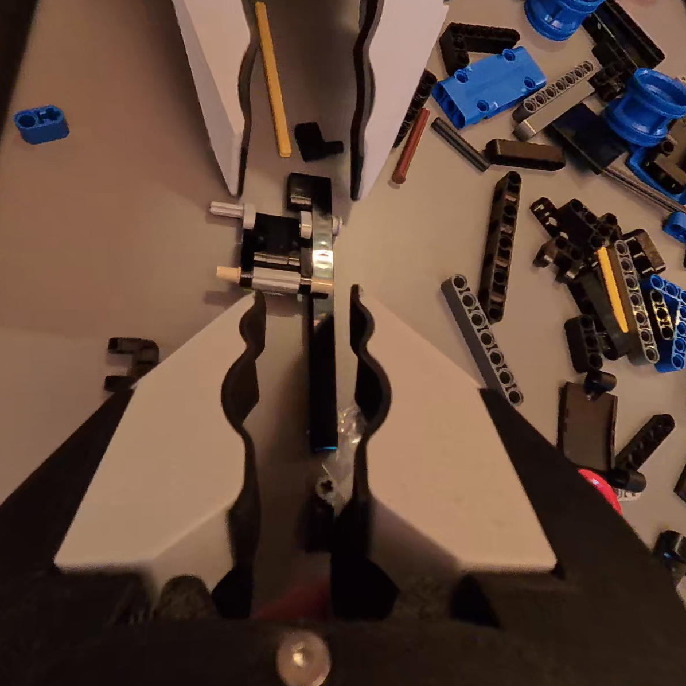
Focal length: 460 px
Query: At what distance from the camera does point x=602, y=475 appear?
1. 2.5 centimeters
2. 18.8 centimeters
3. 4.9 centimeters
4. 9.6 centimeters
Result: 2.
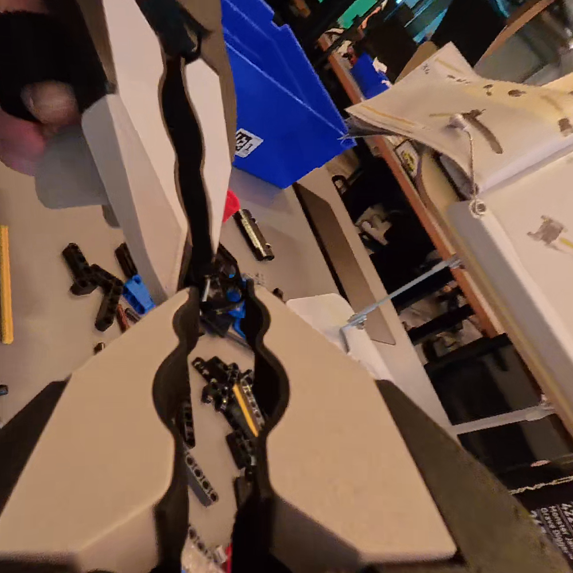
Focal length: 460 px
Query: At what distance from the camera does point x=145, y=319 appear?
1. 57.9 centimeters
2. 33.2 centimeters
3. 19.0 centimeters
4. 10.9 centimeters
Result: 4.
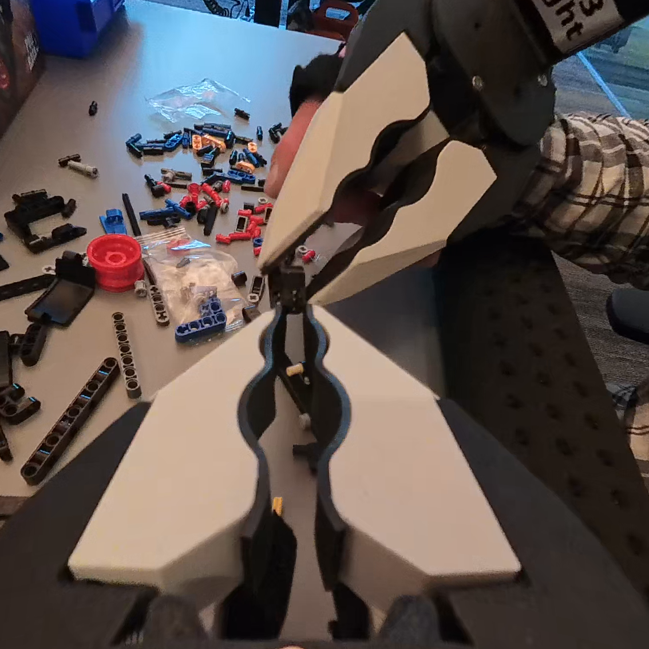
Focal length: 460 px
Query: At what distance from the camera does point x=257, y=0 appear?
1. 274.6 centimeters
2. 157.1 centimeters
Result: 2.
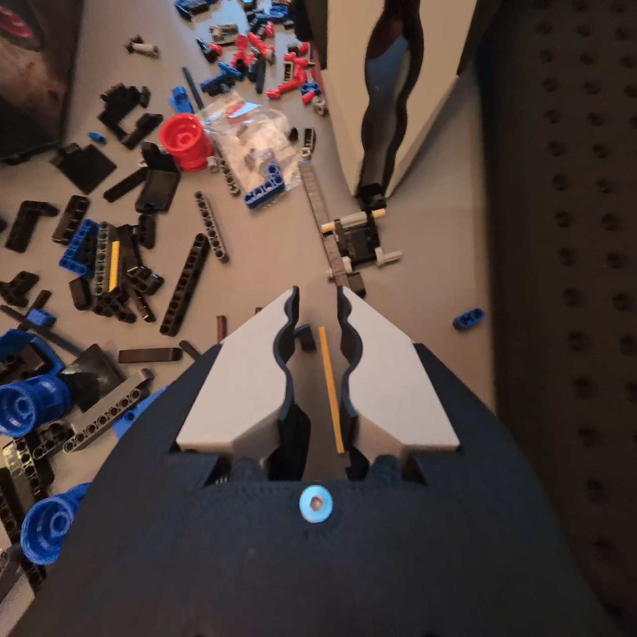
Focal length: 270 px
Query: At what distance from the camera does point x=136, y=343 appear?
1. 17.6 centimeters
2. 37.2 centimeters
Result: 1.
